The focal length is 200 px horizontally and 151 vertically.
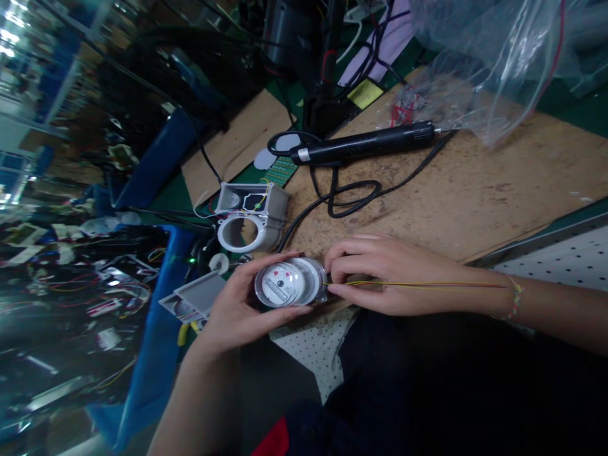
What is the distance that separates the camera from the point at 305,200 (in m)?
0.34

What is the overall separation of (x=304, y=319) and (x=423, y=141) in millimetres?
347

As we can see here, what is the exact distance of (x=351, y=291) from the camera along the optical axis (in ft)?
0.61

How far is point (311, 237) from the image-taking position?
1.036ft

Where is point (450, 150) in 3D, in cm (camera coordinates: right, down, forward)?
(17.4, -12.4, 21.1)

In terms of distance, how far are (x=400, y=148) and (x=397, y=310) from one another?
242mm

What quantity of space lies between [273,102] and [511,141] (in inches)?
19.01

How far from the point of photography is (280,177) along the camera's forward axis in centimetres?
39.2

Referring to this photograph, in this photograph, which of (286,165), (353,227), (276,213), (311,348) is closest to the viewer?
(353,227)

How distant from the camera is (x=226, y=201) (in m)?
0.35

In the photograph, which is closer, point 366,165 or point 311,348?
point 366,165

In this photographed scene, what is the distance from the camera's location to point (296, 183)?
363 millimetres

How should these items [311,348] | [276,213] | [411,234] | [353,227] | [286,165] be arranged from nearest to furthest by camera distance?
[411,234], [353,227], [276,213], [286,165], [311,348]

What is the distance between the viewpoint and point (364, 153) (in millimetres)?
259

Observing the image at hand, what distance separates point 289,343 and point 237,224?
1.525 feet

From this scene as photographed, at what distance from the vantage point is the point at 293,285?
216 millimetres

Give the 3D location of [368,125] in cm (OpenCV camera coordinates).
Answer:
(9.7, -20.6, 28.9)

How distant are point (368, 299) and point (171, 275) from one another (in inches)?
18.27

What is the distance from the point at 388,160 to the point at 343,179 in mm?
72

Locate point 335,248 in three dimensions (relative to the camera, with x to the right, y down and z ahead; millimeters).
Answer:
(33, 28, 202)

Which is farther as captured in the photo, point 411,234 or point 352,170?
point 352,170

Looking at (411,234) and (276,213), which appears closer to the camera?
(411,234)

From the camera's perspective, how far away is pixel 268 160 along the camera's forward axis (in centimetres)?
44.5
